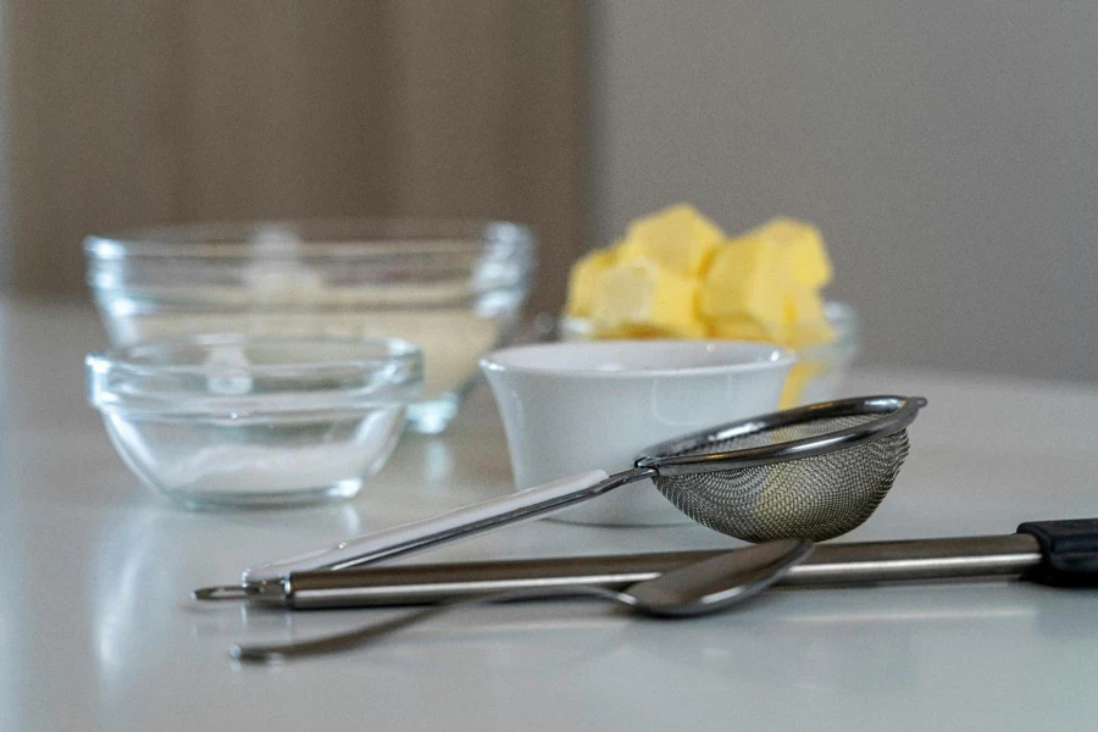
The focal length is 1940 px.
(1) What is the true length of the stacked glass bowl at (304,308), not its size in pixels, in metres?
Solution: 0.148 metres
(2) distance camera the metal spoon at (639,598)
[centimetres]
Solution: 44.5 centimetres
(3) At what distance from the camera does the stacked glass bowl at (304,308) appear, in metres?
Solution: 0.673 metres
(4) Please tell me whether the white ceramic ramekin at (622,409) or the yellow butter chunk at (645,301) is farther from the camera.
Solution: The yellow butter chunk
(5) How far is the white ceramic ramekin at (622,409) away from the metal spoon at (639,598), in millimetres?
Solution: 88 millimetres
